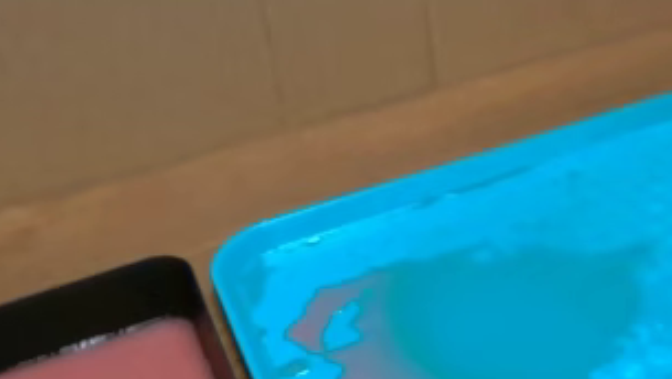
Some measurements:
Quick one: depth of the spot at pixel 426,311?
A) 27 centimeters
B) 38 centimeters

B

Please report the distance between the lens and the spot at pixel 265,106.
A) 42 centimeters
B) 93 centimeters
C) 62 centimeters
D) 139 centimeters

C

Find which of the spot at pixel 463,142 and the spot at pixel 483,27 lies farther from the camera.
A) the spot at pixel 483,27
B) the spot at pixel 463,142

A

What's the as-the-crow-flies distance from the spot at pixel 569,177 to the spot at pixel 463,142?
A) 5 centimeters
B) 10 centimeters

B

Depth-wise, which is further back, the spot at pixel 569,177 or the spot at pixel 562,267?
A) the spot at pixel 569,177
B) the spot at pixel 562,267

A

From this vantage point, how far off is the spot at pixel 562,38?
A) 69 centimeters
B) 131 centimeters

A

